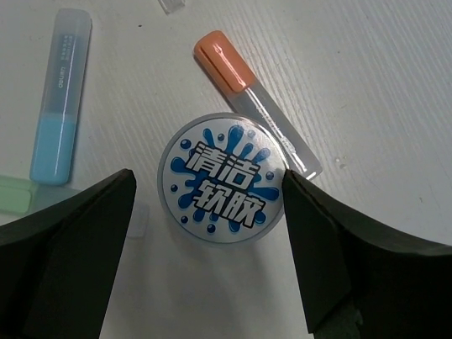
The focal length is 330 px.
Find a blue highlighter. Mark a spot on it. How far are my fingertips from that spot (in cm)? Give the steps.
Where the fingertips would meet: pixel (208, 178), depth ≈ 14.9 cm
Blue highlighter: pixel (60, 107), depth ≈ 21.2 cm
Forward = object depth − fingertip depth = 21.2 − 14.9 = 6.3 cm
Right of the fingertips ≈ -9.9 cm
Down from the fingertips ≈ -3.9 cm
Straight-line distance = √(forward² + right² + down²) = √(6.3² + (-9.9)² + (-3.9)²) = 12.4 cm
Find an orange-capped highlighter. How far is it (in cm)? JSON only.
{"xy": [215, 52], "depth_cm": 21.4}
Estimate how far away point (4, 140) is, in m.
0.225
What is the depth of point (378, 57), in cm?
22.9
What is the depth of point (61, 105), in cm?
21.2
